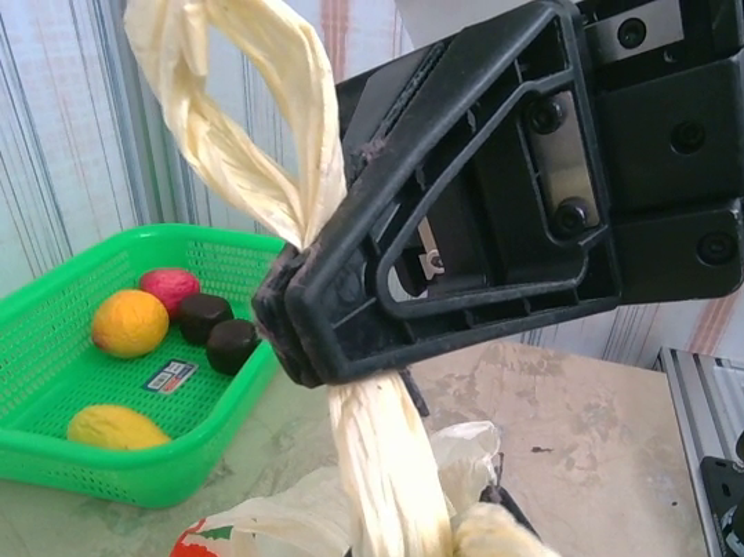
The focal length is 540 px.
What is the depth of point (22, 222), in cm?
58.5
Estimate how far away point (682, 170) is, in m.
0.11
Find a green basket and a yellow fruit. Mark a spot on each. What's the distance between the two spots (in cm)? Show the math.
Green basket: pixel (53, 371), depth ≈ 54.0 cm
Yellow fruit: pixel (130, 324), depth ≈ 55.7 cm
Difference across the image ≈ 8.5 cm
Depth difference = 55.7 − 54.0 = 1.7 cm
Total distance = √(difference across the image² + depth difference²) = √(8.5² + 1.7²) = 8.7 cm
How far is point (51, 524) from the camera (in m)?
0.42
